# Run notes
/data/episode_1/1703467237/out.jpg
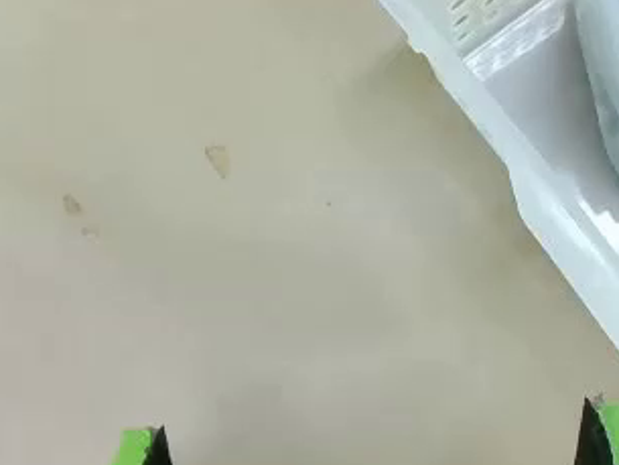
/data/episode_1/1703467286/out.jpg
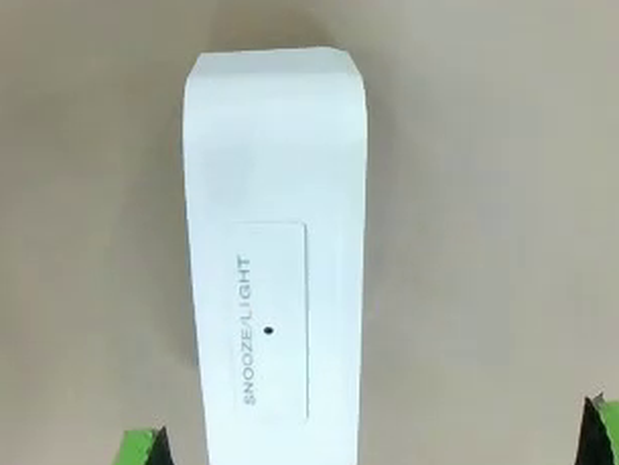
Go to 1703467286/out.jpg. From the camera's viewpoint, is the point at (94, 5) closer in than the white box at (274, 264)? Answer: No.
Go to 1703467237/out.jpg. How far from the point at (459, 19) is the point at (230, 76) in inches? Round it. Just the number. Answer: 4
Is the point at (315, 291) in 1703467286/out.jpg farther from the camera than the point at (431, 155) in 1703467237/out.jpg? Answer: No.
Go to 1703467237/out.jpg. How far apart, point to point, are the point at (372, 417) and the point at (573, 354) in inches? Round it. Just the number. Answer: 3
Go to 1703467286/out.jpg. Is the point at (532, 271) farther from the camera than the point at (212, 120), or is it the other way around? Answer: point at (532, 271)
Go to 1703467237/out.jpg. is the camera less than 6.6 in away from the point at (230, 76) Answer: No.
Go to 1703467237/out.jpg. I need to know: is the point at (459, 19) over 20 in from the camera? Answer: No.
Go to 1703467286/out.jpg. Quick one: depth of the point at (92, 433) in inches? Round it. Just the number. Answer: 12
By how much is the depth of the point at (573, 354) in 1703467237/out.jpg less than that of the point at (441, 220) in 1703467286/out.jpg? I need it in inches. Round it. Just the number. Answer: 2
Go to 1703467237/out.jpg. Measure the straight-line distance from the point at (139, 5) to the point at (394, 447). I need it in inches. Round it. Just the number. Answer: 8
